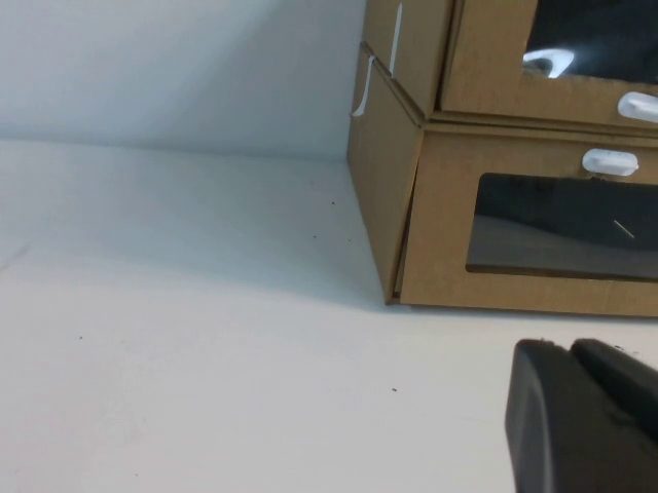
[request] Say which is more distant from the camera: the spot at pixel (188, 14) or the spot at pixel (41, 434).
[reply] spot at pixel (188, 14)
[request] Verify: the spot at pixel (293, 100) has smaller depth from the camera than the spot at pixel (143, 273).
[reply] No.
[request] the spot at pixel (234, 380) or the spot at pixel (571, 191) nearer to camera
[reply] spot at pixel (234, 380)
[request] What's the depth to the spot at pixel (132, 382) in centimetres?
[reply] 36.8
